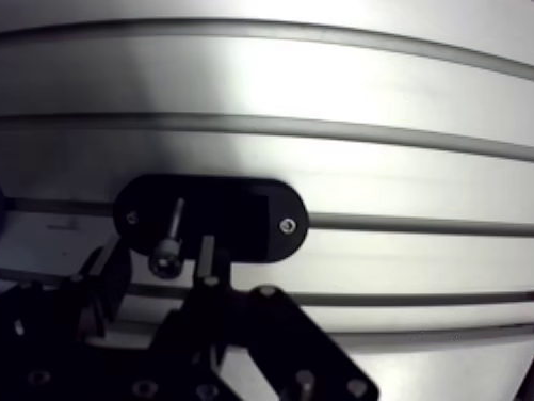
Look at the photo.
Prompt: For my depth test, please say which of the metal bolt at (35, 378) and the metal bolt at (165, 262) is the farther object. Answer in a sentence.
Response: It's the metal bolt at (165, 262).

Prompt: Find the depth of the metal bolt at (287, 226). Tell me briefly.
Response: Approximately 21.3 cm.

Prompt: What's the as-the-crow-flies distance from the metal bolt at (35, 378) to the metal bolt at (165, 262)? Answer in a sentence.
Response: I get 9.5 cm.

